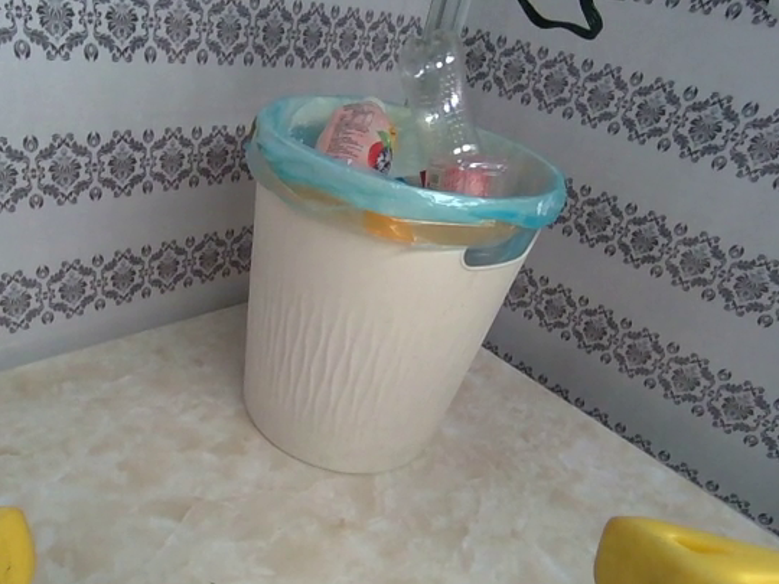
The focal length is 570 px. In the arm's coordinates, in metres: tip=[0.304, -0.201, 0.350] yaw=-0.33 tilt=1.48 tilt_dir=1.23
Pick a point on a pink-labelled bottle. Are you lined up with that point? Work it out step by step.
Pink-labelled bottle: at (357, 129)
Going straight down, the gripper lands: below the picture
Gap right in the picture ≈ 0.038 m
Gap up in the picture ≈ 0.447 m
Picture right, in the arm's axes = (cos(yaw), sin(yaw)) = (cos(-0.33), sin(-0.33)) = (0.946, -0.324)
Picture up, in the arm's axes = (-sin(yaw), cos(yaw)) = (0.324, 0.946)
Move = gap right · picture right + gap up · picture up = 0.038 · (0.946, -0.324) + 0.447 · (0.324, 0.946) = (0.181, 0.411) m
New position = tip + move = (0.304, -0.201) + (0.181, 0.411) = (0.485, 0.210) m
Distance to move = √(0.181² + 0.411²) = 0.449 m
Lined up (within 0.02 m)? 0.449 ≥ 0.02, so no
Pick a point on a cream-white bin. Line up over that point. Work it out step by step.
Cream-white bin: at (357, 342)
Going straight down, the gripper lands: below the picture
Gap right in the picture ≈ 0.064 m
Gap up in the picture ≈ 0.329 m
Picture right, in the arm's axes = (cos(yaw), sin(yaw)) = (cos(-0.33), sin(-0.33)) = (0.946, -0.324)
Picture up, in the arm's axes = (-sin(yaw), cos(yaw)) = (0.324, 0.946)
Move = gap right · picture right + gap up · picture up = 0.064 · (0.946, -0.324) + 0.329 · (0.324, 0.946) = (0.167, 0.290) m
New position = tip + move = (0.304, -0.201) + (0.167, 0.290) = (0.471, 0.089) m
Distance to move = √(0.167² + 0.290²) = 0.335 m
Lined up to begin with (within 0.02 m)? 0.335 ≥ 0.02, so no
